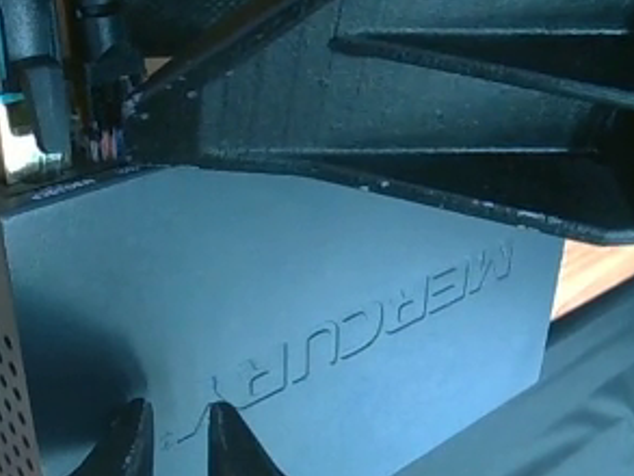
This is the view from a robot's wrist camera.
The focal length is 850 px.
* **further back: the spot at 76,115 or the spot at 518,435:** the spot at 518,435
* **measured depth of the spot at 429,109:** 5.0 inches
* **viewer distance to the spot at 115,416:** 5.5 inches
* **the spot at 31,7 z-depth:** 4.6 inches
